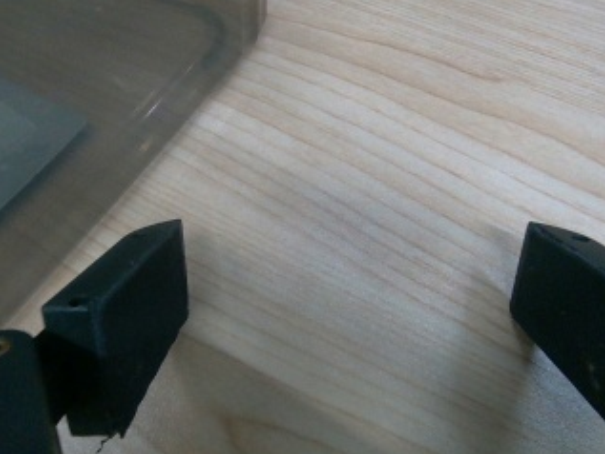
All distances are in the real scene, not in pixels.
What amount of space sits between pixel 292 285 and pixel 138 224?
0.149ft

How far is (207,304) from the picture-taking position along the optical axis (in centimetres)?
10.2

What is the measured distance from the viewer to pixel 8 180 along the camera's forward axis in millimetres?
119

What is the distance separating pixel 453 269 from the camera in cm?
10.5

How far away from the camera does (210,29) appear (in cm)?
14.9

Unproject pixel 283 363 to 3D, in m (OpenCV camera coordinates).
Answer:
(-0.004, 0.031, 0.095)

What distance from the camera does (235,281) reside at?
10.4 centimetres

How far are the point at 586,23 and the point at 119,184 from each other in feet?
0.557

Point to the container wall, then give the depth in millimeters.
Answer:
[21,113], 131 millimeters

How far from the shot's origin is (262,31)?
148 millimetres

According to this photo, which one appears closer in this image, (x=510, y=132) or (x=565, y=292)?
(x=565, y=292)

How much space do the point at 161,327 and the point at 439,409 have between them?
0.201 feet

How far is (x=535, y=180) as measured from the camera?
0.384 feet

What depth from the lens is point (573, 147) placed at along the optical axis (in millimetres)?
122

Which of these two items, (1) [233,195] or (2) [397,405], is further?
(1) [233,195]

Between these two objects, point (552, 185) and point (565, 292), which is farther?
point (552, 185)

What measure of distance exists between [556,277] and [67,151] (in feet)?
0.427

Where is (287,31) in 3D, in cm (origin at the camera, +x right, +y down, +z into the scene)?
(-0.5, -7.0, 14.8)
